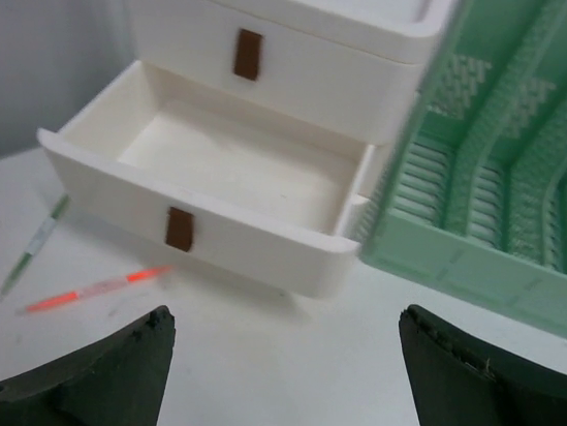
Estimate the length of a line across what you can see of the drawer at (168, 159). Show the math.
Real size: about 24.3 cm
Endpoints: (68, 123), (348, 224)
Apparent size = sqrt((348 - 68)^2 + (224 - 123)^2) = 298 px
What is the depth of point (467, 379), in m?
0.09
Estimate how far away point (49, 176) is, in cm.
48.0
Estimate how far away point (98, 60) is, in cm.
57.7
